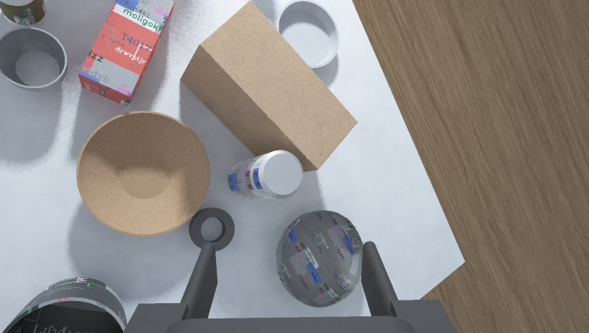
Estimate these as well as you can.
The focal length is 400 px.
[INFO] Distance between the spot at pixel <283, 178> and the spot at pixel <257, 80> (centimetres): 11.0cm
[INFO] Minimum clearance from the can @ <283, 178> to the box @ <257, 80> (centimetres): 0.7cm
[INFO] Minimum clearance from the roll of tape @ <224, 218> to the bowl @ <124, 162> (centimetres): 1.9cm
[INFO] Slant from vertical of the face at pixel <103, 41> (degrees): 90 deg
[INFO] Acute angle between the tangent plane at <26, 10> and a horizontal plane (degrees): 90 deg
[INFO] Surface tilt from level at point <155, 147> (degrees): 36 deg
